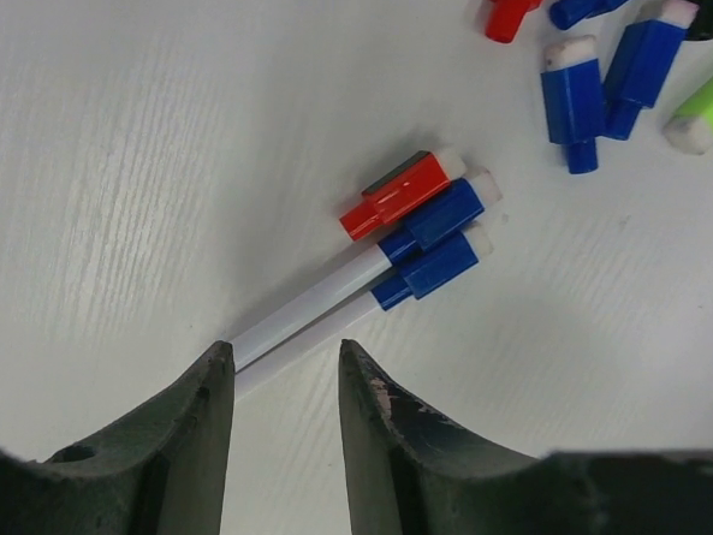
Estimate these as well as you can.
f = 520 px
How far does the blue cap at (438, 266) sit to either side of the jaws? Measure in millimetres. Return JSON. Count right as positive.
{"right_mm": 49}
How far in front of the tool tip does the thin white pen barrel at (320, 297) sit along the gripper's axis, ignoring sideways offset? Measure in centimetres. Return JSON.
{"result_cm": 3.0}
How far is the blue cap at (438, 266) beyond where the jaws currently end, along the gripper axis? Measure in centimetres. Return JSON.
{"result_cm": 3.1}
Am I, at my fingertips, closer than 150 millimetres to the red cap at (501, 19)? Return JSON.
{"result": true}
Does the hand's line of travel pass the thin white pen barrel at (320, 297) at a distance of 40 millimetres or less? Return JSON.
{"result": true}
